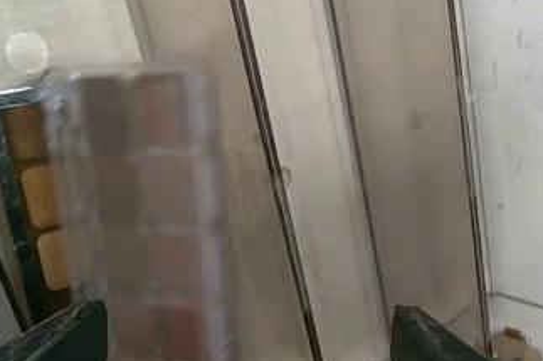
Query: If someone slid the brown-gold palette at (22, 193) over to the pink-brown palette at (157, 289), would it travel up or down in the frame?
Result: down
Query: Toward which side of the frame must the pink-brown palette at (157, 289) be moved to get to the brown-gold palette at (22, 193)? Say left or right.
Result: left
